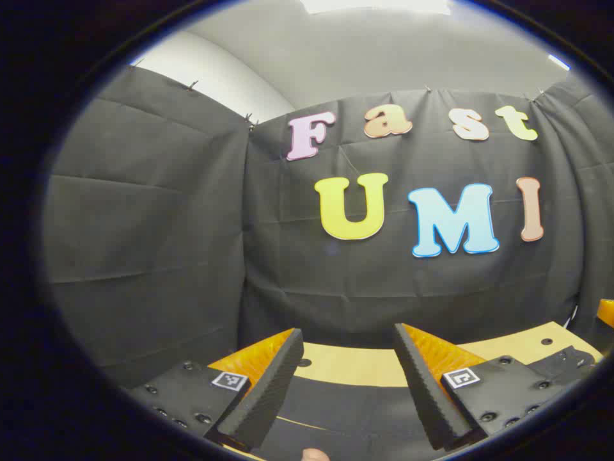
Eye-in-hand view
real distance the table at pixel (347, 366) to the spot at (327, 333) - 20.7 centimetres
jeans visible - false
